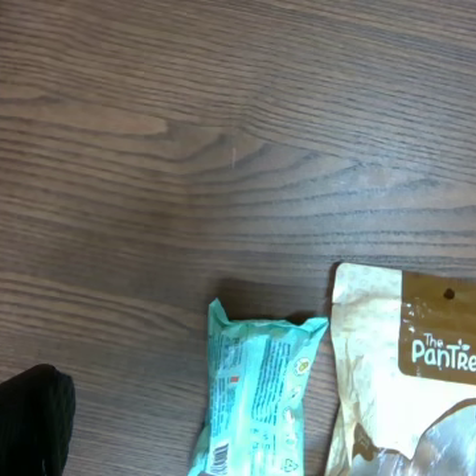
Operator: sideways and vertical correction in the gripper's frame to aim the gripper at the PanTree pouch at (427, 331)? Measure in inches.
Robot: right: 3.9, down: 4.0
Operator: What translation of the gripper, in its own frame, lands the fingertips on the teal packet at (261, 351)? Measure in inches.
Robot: left: 0.3, down: 4.2, forward: 5.5
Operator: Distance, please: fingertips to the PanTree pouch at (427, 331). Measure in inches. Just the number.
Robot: 8.2
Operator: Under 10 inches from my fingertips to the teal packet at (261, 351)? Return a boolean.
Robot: True
